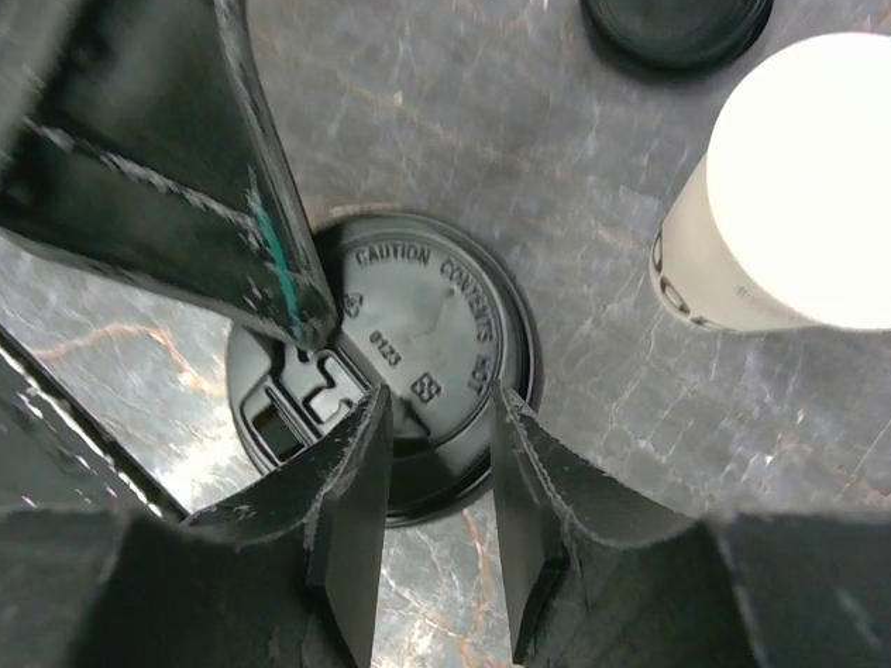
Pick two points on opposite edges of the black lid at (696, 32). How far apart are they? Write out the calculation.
Physical size ≈ 8.1 cm
Opposite edges: (588, 32), (762, 32)
Size in the image = 762 - 588 = 174 px
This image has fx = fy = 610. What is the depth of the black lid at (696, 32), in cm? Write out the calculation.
Distance = focal length · physical size / size in the image = 610 · 8.1 / 174 = 28.4 cm
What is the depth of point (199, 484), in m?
0.28
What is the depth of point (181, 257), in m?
0.14
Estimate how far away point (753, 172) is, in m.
0.18
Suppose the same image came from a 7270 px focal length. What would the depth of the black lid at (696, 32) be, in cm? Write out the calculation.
Distance = focal length · physical size / size in the image = 7270 · 8.1 / 174 = 338.4 cm
